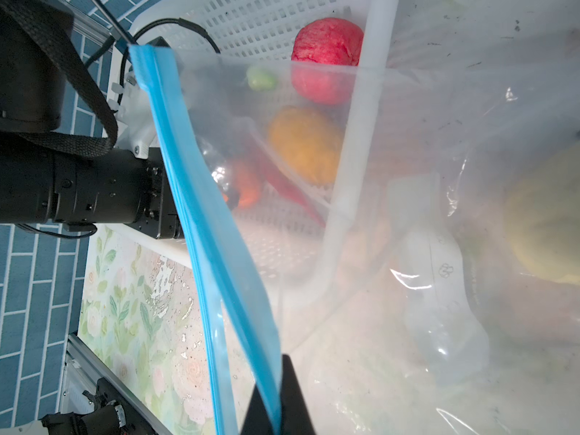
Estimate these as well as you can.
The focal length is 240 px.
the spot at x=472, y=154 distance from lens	0.217 meters
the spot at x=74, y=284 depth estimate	0.597 meters
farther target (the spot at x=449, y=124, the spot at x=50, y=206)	the spot at x=449, y=124
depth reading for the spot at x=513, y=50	0.212 meters
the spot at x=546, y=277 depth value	0.188 meters
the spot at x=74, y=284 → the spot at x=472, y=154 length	0.837 meters
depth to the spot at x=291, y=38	0.285 meters
